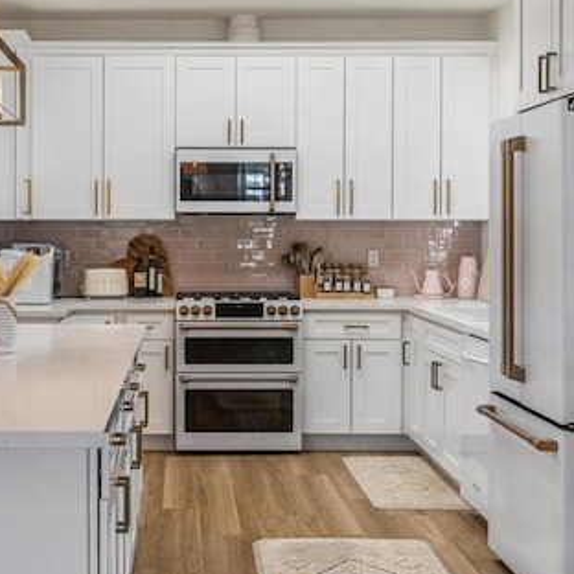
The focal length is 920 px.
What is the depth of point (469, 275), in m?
5.90
